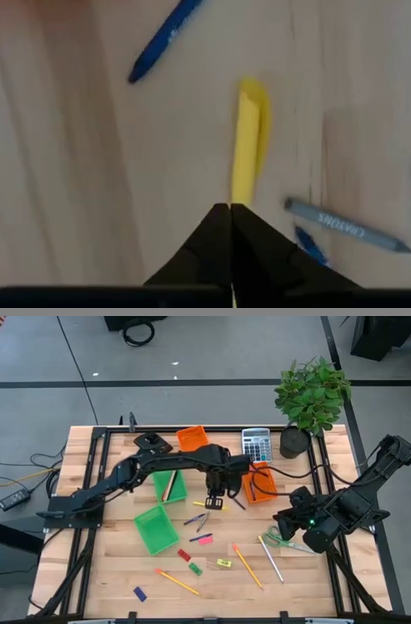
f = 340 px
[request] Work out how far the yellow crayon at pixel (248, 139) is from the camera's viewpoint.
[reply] 180 mm
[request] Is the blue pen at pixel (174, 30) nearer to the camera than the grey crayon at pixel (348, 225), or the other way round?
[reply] the blue pen
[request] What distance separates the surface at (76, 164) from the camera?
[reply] 176 mm
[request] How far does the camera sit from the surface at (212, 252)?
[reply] 71 mm
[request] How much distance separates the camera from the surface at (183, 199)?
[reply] 187 mm
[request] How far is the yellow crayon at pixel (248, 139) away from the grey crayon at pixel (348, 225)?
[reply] 79 mm
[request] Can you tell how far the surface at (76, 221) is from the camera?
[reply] 183 mm
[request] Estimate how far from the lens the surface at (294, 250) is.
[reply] 73 mm
